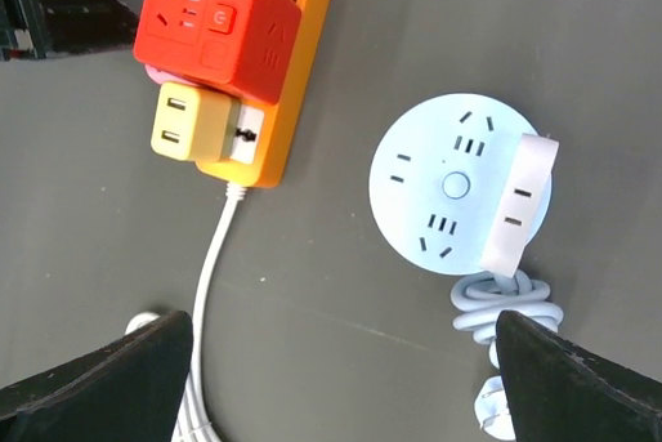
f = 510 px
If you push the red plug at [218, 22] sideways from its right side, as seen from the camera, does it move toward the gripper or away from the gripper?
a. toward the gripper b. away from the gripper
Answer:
b
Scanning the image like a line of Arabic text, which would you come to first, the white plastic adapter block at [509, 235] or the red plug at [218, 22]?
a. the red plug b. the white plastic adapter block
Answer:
b
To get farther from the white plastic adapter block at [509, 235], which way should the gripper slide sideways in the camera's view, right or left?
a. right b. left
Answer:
b
